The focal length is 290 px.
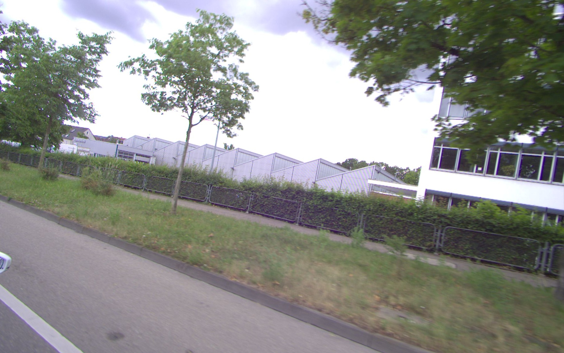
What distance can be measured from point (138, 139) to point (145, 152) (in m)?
12.6

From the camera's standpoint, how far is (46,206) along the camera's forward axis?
750 centimetres

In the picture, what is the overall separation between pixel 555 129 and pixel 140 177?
1766 centimetres

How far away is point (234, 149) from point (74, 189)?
48.1m

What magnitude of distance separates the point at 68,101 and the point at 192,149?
5204 cm

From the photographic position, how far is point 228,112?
23.5 ft

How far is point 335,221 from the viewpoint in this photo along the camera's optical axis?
11043 millimetres

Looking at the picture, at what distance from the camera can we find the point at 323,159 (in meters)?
48.7

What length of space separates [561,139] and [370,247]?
467 cm

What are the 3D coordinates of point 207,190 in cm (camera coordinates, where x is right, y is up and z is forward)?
(-374, -27, 1423)

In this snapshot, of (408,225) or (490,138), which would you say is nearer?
(490,138)

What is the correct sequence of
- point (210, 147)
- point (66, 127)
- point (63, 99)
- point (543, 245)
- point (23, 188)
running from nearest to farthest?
point (543, 245) → point (23, 188) → point (63, 99) → point (66, 127) → point (210, 147)

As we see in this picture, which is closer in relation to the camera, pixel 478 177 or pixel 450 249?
pixel 450 249

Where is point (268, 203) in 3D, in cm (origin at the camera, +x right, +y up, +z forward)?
(-64, -79, 1242)

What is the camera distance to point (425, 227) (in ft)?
30.8

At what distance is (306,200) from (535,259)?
721cm

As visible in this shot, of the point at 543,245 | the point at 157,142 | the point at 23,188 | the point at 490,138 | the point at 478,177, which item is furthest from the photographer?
the point at 157,142

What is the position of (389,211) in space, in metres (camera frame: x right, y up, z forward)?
(3.65, -0.89, 10.00)

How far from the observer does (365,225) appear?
408 inches

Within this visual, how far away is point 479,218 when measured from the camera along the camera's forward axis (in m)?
8.60

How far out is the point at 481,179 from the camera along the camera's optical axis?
64.5 ft

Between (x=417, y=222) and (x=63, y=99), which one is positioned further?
(x=63, y=99)

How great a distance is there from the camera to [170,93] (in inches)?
303
